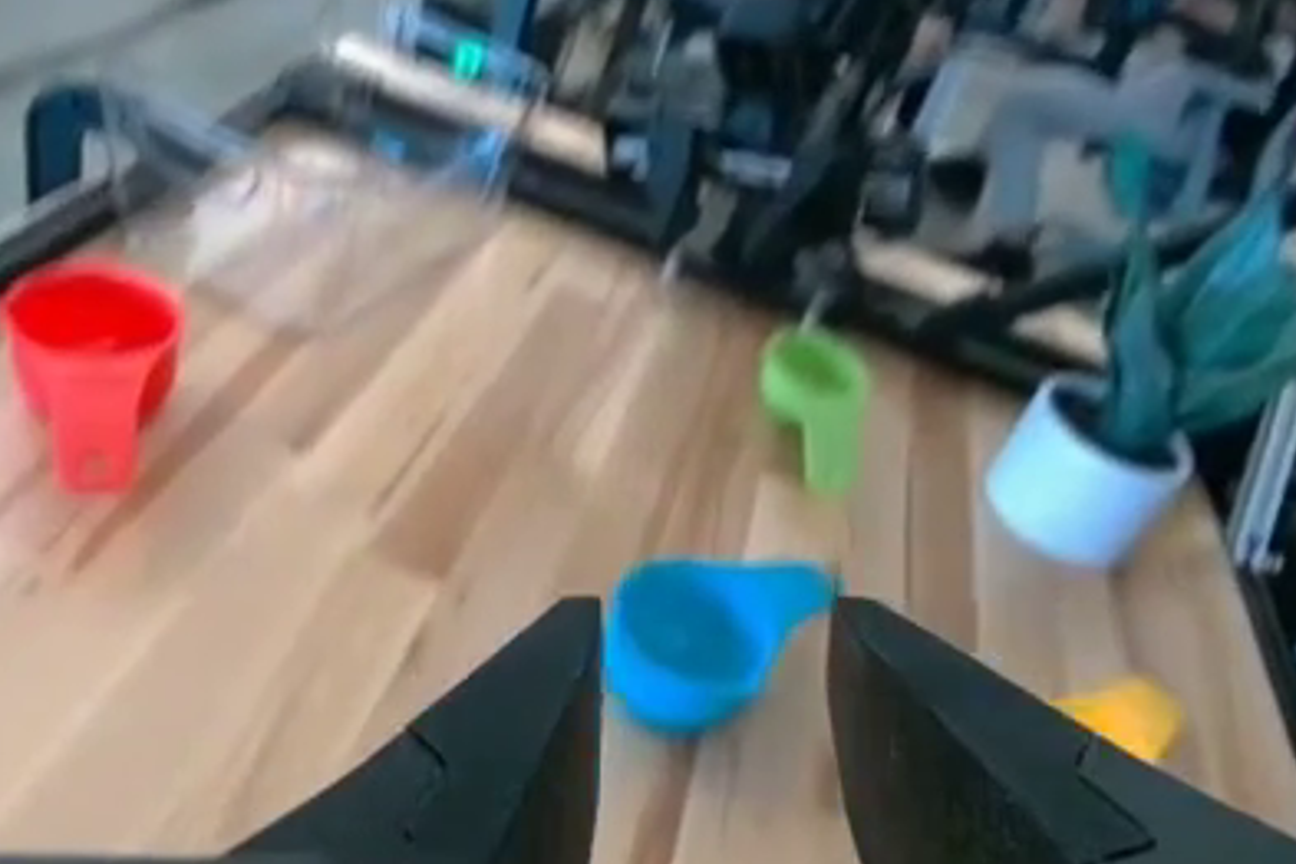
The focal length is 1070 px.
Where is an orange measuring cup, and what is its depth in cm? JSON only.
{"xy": [93, 311], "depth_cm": 50.4}
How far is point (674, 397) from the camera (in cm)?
65.9
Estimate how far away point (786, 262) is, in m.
0.772
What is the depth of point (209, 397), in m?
0.540
